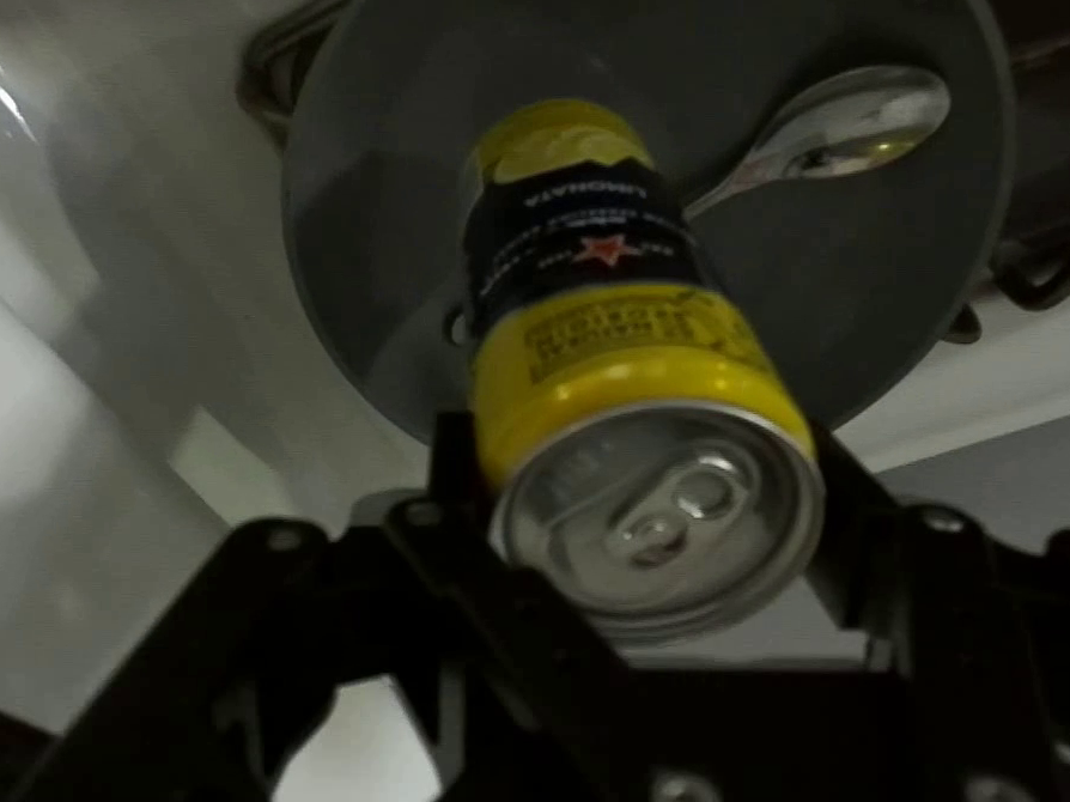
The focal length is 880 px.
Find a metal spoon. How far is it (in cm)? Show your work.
Position in the image: (869, 121)
Edge pixels: (802, 93), (825, 178)
Size in the image = √((825 − 802)² + (178 − 93)²) = 88 px
Physical size ≈ 2.8 cm
Distance from the camera = focal length × physical size ÷ size in the image = 880 × 2.8 ÷ 88 = 28.0 cm
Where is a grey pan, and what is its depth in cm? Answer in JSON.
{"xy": [839, 299], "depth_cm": 29.4}
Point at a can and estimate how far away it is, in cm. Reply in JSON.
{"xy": [600, 251], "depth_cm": 16.1}
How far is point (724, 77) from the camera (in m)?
0.270
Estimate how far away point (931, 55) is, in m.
0.241
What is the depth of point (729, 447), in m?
0.135
